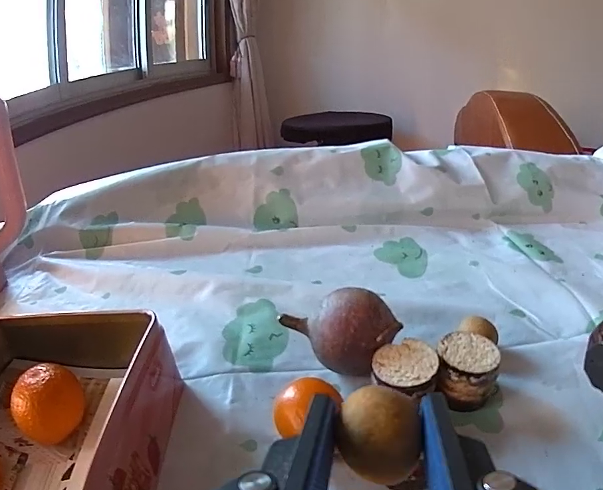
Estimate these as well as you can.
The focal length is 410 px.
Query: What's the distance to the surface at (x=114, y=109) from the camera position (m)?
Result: 1.436 m
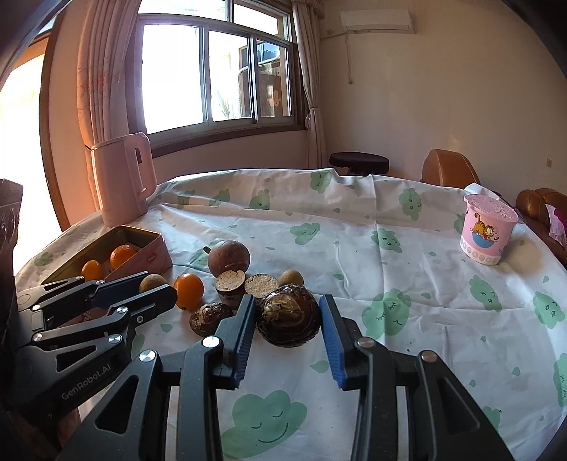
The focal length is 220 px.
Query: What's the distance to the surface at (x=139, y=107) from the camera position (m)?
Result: 0.849 m
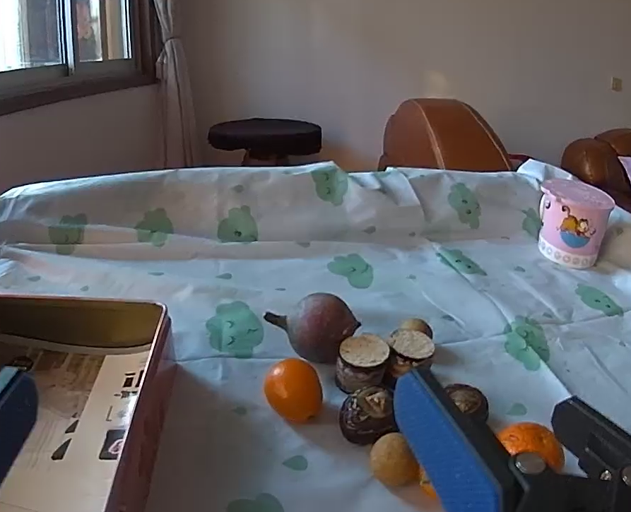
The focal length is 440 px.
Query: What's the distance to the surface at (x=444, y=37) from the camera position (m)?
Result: 2.254 m
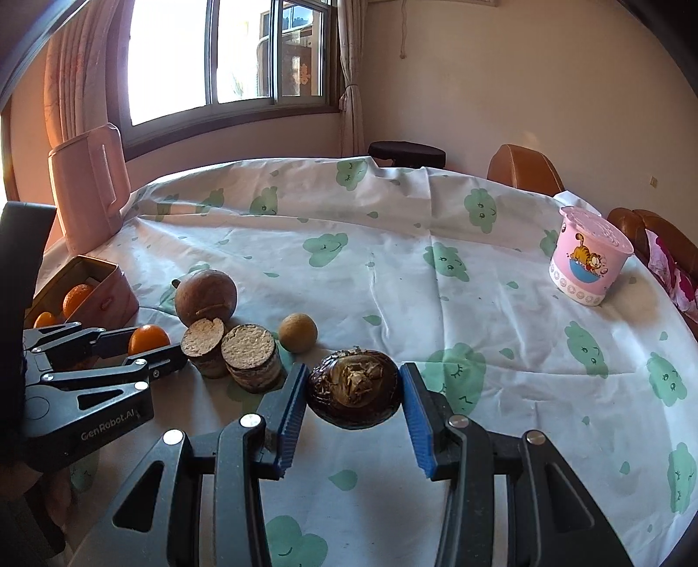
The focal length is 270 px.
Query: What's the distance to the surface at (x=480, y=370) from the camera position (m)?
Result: 0.159 m
